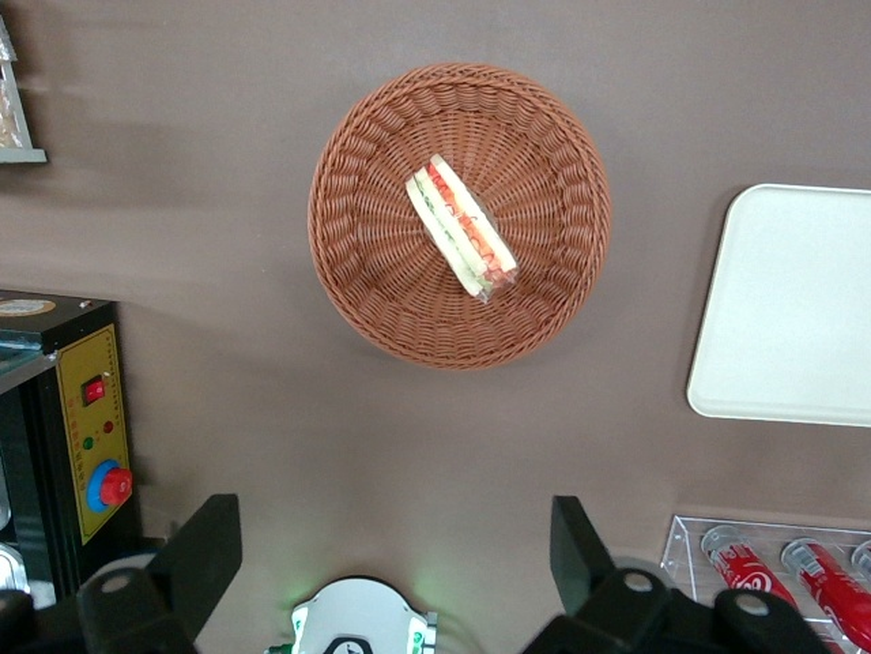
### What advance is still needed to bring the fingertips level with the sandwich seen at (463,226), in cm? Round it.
approximately 33 centimetres

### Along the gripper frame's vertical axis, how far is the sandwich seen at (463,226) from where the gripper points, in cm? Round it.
up by 10 centimetres

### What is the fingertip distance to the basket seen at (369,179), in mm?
approximately 435 millimetres

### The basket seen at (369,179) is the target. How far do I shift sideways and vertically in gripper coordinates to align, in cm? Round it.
left by 6 centimetres / up by 15 centimetres

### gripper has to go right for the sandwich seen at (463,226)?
yes

